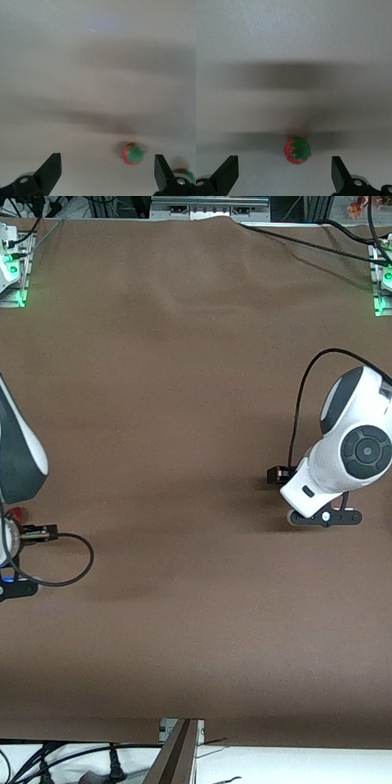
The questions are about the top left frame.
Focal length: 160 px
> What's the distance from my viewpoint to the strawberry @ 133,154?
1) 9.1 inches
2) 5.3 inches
1)
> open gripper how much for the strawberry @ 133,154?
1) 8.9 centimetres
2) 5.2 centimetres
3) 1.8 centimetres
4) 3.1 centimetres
4)
